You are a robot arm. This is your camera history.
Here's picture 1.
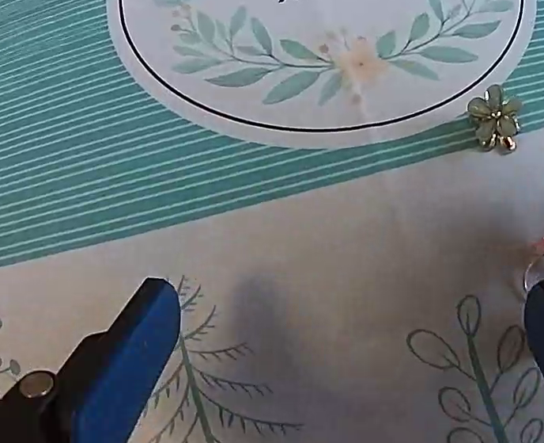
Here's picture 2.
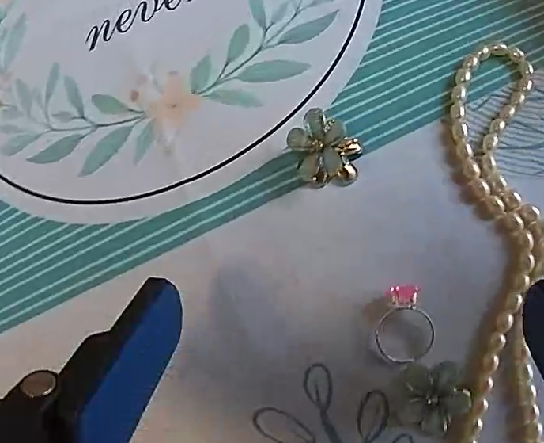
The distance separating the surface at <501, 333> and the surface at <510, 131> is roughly 6.6 centimeters.
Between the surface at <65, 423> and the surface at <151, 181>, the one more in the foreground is the surface at <65, 423>.
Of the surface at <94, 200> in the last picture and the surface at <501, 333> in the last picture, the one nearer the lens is the surface at <501, 333> in the last picture.
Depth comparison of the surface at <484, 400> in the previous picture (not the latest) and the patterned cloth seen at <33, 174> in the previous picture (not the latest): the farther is the patterned cloth seen at <33, 174> in the previous picture (not the latest).
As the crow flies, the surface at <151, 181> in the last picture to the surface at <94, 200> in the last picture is 2.2 centimeters.
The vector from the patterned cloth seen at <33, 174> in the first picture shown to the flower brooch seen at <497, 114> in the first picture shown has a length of 17.5 centimeters.
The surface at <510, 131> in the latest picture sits 14.4 centimeters from the camera.
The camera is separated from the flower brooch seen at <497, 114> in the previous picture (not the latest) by 15.2 centimeters.
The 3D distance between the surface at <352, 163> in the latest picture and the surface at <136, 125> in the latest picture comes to 7.5 centimeters.
